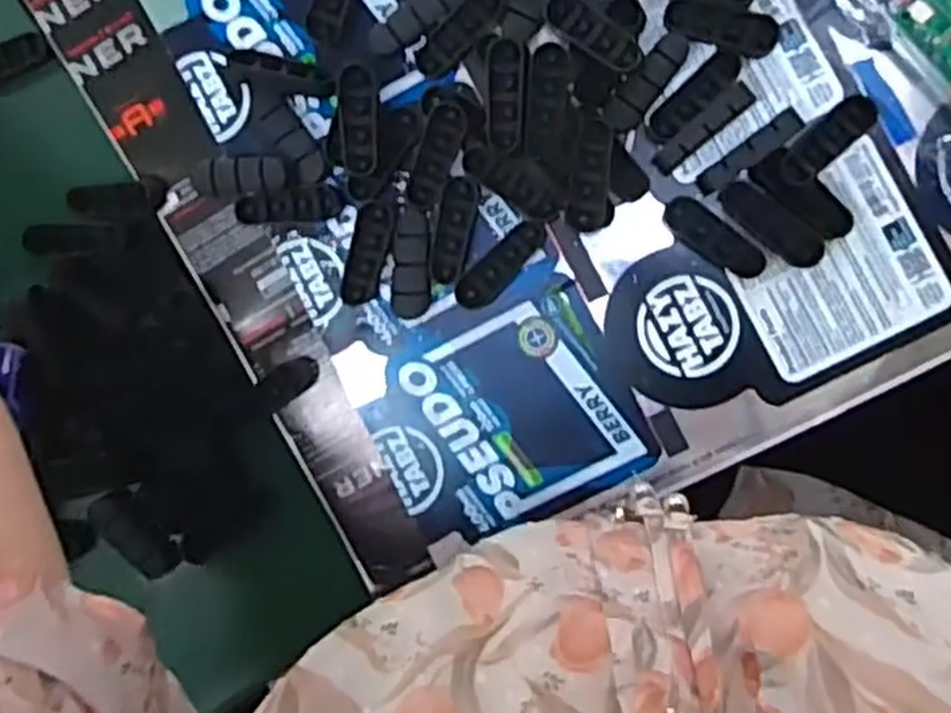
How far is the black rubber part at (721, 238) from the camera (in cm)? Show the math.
Endpoints: (667, 203), (759, 275)
Actual size ≈ 5.0 cm
Size in pixels = sqrt((759 - 667)^2 + (275 - 203)^2) = 117 px
Focal length ≈ 860 px
Depth = focal length * actual size / size in pixels = 860 * 5.0 / 117 = 36.8 cm
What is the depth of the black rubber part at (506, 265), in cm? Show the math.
Endpoints: (541, 224), (460, 305)
Actual size ≈ 5.1 cm
Size in pixels = sqrt((541 - 460)^2 + (305 - 224)^2) = 115 px
Depth = focal length * actual size / size in pixels = 860 * 5.1 / 115 = 38.1 cm
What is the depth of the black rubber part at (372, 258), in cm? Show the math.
Endpoints: (381, 198), (356, 306)
Actual size ≈ 5.0 cm
Size in pixels = sqrt((381 - 356)^2 + (306 - 198)^2) = 111 px
Depth = focal length * actual size / size in pixels = 860 * 5.0 / 111 = 38.7 cm
